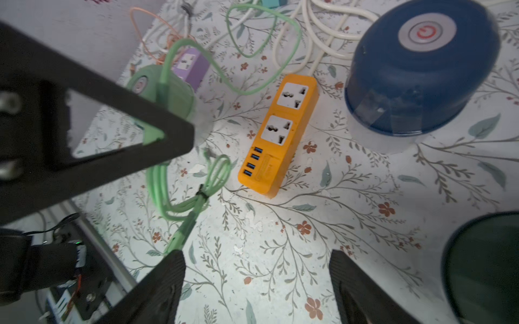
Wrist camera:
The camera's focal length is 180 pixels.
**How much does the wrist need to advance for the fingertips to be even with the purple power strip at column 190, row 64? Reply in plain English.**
The approach-axis offset between the TCP and the purple power strip at column 190, row 64 is 32.5 centimetres.

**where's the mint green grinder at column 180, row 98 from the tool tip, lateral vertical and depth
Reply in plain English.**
Relative to the jaws and in their own frame, the mint green grinder at column 180, row 98 is 10.8 centimetres left, 4.6 centimetres up and 19.3 centimetres forward.

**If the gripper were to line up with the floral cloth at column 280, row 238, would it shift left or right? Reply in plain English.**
For alignment with the floral cloth at column 280, row 238, the direction of travel is right.

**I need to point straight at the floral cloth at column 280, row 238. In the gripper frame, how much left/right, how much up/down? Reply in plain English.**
To center the floral cloth at column 280, row 238 on the tool axis, the gripper moves 2.8 centimetres right and 9.4 centimetres down.

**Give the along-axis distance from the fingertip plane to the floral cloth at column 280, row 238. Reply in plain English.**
The fingertips would come level with the floral cloth at column 280, row 238 after a forward move of 9.6 centimetres.

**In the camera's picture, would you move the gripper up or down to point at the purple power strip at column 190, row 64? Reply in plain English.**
Pointing the TCP at the purple power strip at column 190, row 64 means moving it in the image up.

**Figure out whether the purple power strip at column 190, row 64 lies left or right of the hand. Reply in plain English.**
With the gripper as reference, the purple power strip at column 190, row 64 sits to the left.

